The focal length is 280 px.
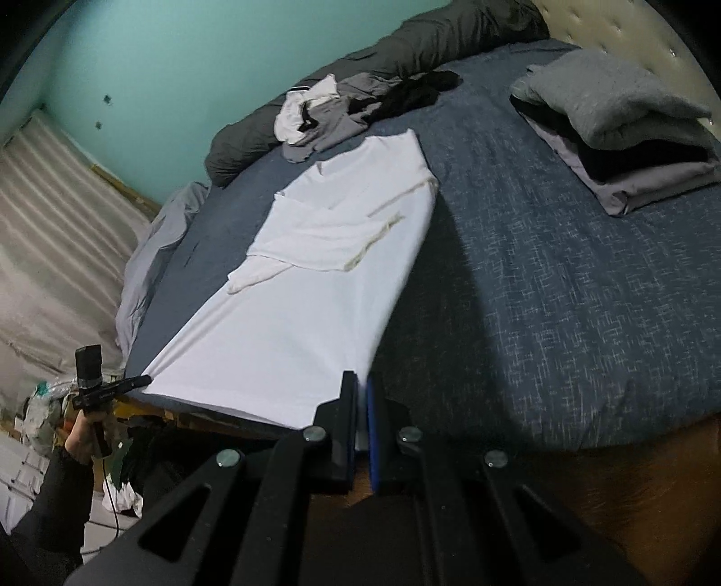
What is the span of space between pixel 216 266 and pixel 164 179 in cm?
153.7

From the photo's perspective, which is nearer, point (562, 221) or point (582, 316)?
point (582, 316)

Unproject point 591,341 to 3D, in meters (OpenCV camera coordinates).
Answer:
(0.208, 0.029, 0.185)

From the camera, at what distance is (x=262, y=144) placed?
107.3 cm

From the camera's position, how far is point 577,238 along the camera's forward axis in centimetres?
23.5

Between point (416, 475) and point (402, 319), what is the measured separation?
0.263m

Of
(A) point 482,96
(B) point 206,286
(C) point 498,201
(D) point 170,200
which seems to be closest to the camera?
(C) point 498,201

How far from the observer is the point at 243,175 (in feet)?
3.832

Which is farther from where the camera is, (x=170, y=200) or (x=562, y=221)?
(x=170, y=200)

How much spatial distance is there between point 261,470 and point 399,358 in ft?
0.802

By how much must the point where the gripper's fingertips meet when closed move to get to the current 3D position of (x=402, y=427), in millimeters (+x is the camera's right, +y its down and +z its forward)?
(13, 4, -40)

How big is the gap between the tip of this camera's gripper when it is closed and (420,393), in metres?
0.159

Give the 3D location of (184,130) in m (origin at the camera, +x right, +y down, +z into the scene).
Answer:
(-1.121, -1.131, 1.218)

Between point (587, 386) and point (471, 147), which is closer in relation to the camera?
point (587, 386)

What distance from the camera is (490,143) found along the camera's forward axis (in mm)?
399

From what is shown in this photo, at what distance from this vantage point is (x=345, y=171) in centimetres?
55.8

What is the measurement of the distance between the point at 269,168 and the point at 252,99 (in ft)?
2.036

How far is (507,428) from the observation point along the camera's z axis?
205 mm

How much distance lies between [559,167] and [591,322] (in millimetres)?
252

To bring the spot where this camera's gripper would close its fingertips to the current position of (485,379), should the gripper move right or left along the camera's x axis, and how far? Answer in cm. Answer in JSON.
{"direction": "right", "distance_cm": 11.6}

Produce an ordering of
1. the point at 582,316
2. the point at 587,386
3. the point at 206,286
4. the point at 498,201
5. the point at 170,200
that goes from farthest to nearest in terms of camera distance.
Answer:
the point at 170,200 → the point at 206,286 → the point at 498,201 → the point at 582,316 → the point at 587,386

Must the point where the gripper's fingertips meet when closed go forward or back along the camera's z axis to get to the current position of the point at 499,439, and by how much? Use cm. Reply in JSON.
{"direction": "forward", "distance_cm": 7.3}

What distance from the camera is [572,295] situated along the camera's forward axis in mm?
216

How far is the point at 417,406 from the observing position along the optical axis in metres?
0.263

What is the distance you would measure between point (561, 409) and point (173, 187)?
237.5 cm

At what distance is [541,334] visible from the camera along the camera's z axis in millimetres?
221

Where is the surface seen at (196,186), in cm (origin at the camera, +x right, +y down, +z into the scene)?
(-106.4, -79.4, 144.2)
